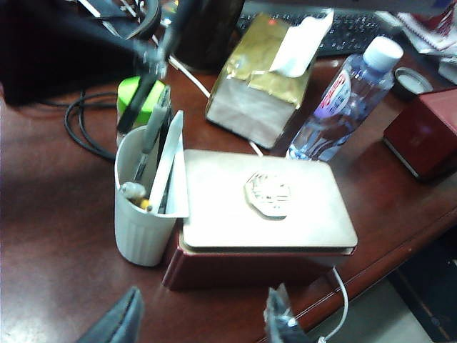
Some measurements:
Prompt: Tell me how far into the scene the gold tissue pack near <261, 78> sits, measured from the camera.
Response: 39 cm

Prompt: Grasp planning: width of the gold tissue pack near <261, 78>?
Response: 10 cm

